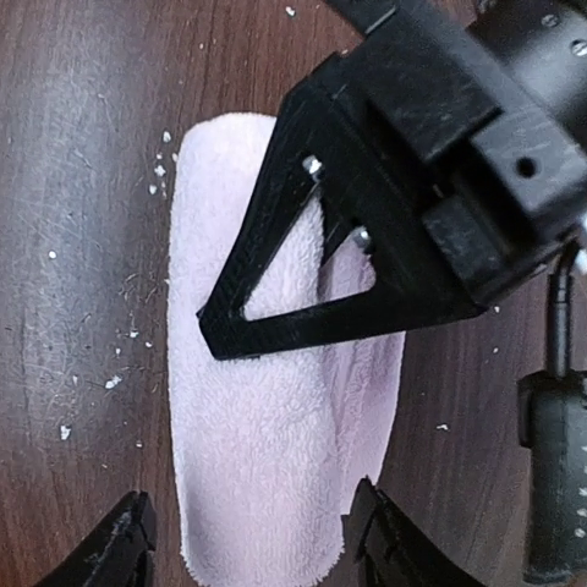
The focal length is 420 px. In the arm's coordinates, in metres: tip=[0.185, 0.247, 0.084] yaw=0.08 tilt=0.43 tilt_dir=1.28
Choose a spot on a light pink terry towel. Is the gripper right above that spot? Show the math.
Light pink terry towel: at (279, 434)
Going straight down, the gripper lands at: (244, 484)
Error right in the picture: about 0.011 m
Error up in the picture: about 0.013 m
Picture right, in the arm's axes = (cos(yaw), sin(yaw)) = (cos(0.08), sin(0.08)) = (0.997, 0.080)
Picture up, in the arm's axes = (-sin(yaw), cos(yaw)) = (-0.080, 0.997)
Move = error right * picture right + error up * picture up = 0.011 * (0.997, 0.080) + 0.013 * (-0.080, 0.997) = (0.010, 0.014) m
New position = tip + move = (0.185, 0.247) + (0.010, 0.014) = (0.195, 0.261) m
Length of the move = sqrt(0.010^2 + 0.014^2) = 0.017 m
Lined up (within 0.02 m)? 0.017 < 0.02, so yes
